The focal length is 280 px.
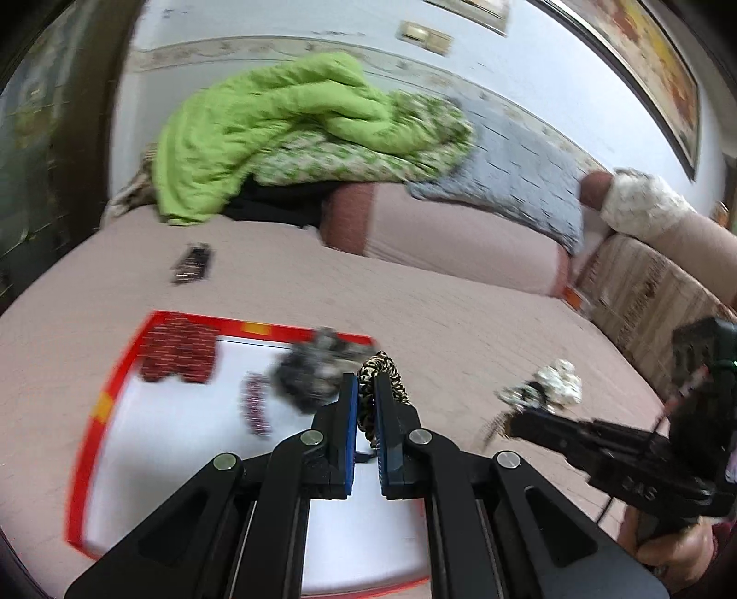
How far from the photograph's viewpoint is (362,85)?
0.576m

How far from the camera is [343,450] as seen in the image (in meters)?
0.072

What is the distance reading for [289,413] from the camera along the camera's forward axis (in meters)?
0.236

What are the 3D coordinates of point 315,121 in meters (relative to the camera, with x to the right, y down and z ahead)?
(-0.130, -0.484, 0.606)

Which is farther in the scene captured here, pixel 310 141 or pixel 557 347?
pixel 310 141

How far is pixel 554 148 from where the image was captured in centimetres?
72.9

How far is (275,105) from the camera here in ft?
1.707

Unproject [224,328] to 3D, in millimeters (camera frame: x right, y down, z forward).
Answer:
(-158, 21, 288)

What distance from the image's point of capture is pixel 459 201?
68.3cm

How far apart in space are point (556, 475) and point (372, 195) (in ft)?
2.139

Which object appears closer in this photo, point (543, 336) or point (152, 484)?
point (152, 484)

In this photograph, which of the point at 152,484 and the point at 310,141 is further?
the point at 310,141

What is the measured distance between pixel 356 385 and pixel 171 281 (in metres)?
0.391

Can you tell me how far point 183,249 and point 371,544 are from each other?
530 millimetres

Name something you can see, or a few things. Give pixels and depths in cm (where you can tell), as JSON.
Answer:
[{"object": "red-rimmed white tray", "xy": [161, 433], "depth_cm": 17.0}, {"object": "green quilt", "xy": [277, 129], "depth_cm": 56.4}, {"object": "grey scrunchie", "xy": [313, 369], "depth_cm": 22.7}, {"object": "leopard-print coiled bracelet", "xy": [382, 364]}]

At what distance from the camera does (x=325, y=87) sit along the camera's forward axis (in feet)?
1.764

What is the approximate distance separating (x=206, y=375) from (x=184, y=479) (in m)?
0.104

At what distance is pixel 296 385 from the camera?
22.6 centimetres
